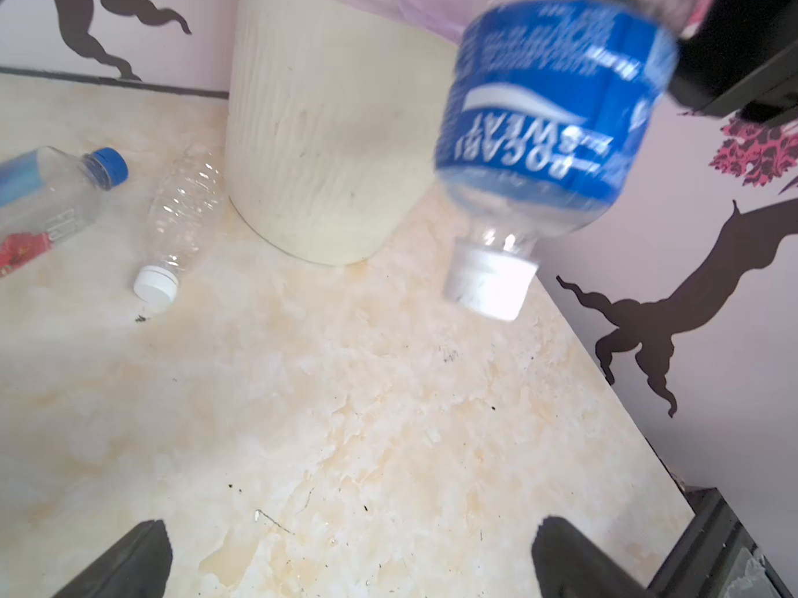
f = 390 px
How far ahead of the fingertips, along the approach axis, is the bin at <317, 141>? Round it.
About 11 in
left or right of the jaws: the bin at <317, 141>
Left
